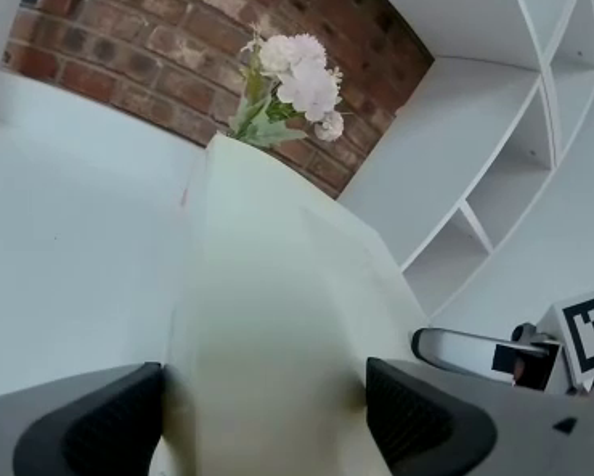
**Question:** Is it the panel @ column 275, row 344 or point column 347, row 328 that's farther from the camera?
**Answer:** Point column 347, row 328.

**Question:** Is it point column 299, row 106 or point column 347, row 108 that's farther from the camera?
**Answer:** Point column 347, row 108.

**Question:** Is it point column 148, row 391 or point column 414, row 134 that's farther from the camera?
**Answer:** Point column 414, row 134.

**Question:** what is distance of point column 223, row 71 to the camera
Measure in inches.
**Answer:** About 15.2in.

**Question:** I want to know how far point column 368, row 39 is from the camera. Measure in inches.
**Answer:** About 17.1in.

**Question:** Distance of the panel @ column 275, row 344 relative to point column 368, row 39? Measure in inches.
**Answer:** About 23.5in.

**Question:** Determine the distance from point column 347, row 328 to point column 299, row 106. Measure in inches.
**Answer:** About 9.2in.

